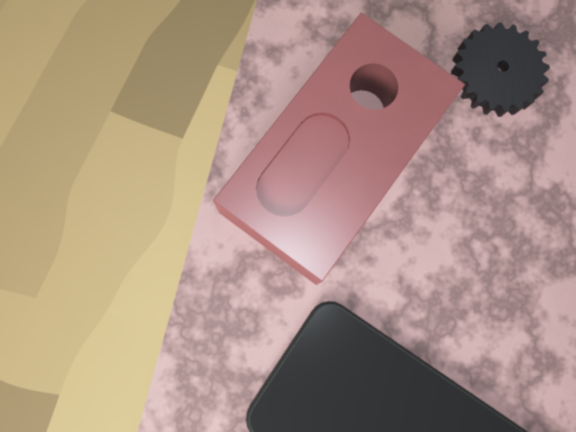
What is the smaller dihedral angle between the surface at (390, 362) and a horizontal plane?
0 deg
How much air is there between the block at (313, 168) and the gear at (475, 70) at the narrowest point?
0.012 m
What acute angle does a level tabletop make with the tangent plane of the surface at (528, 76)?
0 deg
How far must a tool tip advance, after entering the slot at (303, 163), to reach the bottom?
0.004 m
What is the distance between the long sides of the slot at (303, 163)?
0.026 m
